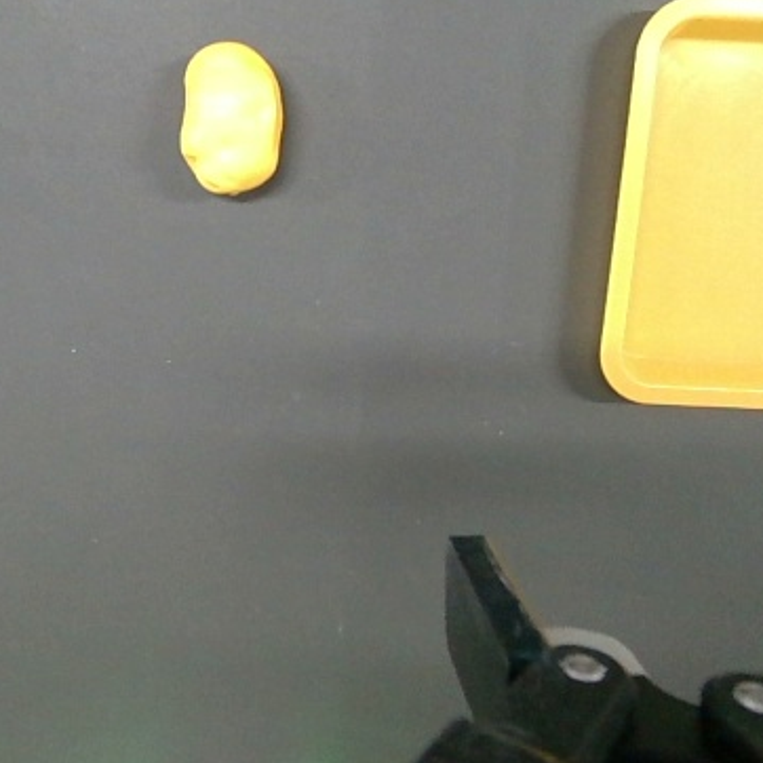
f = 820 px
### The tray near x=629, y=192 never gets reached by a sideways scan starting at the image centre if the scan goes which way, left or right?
Left.

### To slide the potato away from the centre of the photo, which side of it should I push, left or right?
Right.

